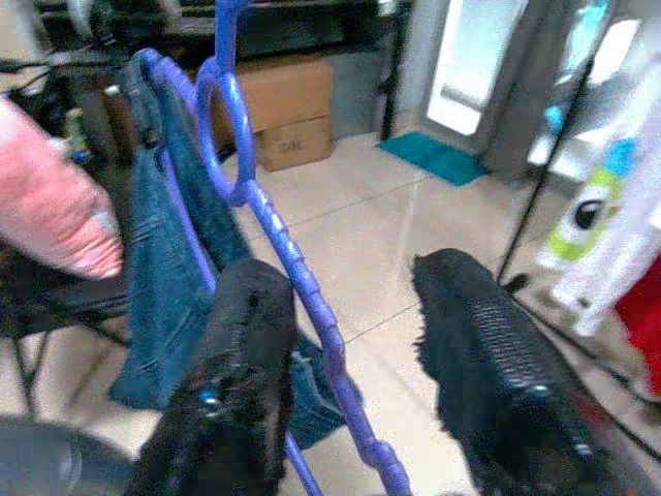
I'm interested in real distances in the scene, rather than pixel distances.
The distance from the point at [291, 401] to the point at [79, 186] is 80.1 centimetres.
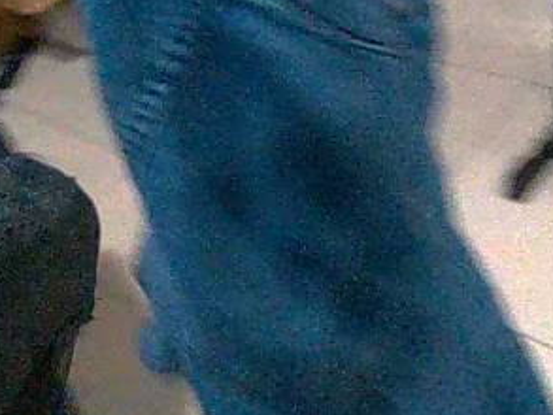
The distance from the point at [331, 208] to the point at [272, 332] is 7.9 centimetres.
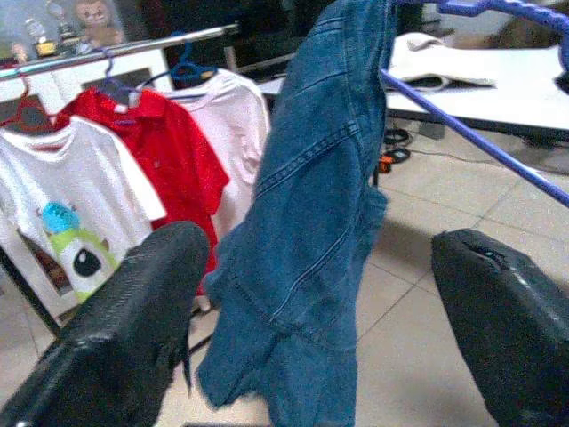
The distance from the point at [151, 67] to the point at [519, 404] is 127.3 centimetres.
